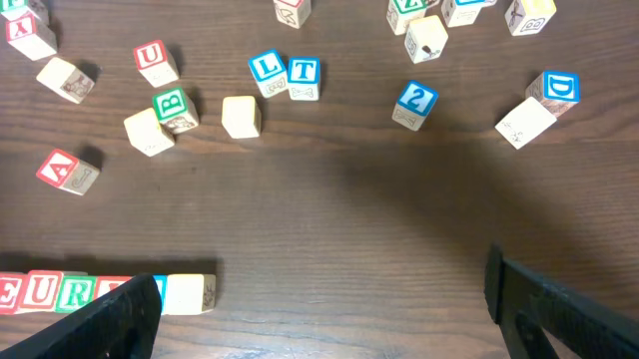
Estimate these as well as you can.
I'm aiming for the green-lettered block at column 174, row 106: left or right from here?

left

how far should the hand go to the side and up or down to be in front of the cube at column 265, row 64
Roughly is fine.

left by 5 cm and up by 4 cm

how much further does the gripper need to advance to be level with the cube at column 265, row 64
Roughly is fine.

26 cm

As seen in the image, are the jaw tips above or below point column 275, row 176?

below

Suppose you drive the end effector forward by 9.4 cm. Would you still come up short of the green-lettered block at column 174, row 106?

yes

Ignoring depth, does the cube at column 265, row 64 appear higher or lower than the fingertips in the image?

higher

